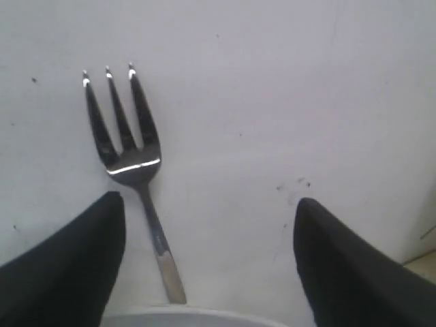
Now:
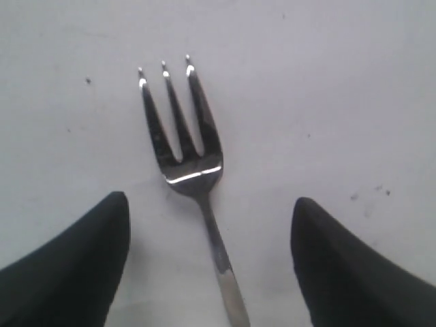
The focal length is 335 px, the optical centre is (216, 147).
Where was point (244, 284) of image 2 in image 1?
[181, 264]
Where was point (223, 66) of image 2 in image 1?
[162, 71]
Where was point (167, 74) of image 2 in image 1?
[110, 76]
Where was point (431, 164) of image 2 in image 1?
[344, 161]
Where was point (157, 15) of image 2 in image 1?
[100, 23]
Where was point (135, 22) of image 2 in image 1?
[79, 28]
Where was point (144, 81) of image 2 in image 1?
[87, 80]
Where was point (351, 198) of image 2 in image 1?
[277, 189]
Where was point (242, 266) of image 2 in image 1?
[179, 248]
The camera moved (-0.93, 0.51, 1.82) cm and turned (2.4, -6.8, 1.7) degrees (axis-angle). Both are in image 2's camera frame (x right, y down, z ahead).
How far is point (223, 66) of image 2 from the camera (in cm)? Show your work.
In image 1: (162, 71)
Lens distortion: small
Corrected for the turn = (162, 71) rotated by (-2.4, 6.8, -1.7) degrees = (201, 87)
Parallax in x = 201 - 223 = -22 px
Pixels from centre = 201 - 216 = -15 px
Depth = (focal length * move right - pixels from centre * move ahead) / parallax = (335 * (-0.93) - (-15) * 1.82) / (-22) = (-311.55 - (-27.3)) / (-22) = -284.25 / (-22) = 12.9 cm
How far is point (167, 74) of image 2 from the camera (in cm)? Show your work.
In image 1: (110, 76)
Lens distortion: small
Corrected for the turn = (110, 76) rotated by (-2.4, 6.8, -1.7) degrees = (151, 95)
Parallax in y = 95 - 74 = 21 px
Pixels from centre = 95 - 147 = -52 px
Depth = (focal length * move down - pixels from centre * move ahead) / parallax = (335 * 0.51 - (-52) * 1.82) / 21 = (170.85 - (-94.64)) / 21 = 265.49 / 21 = 12.6 cm
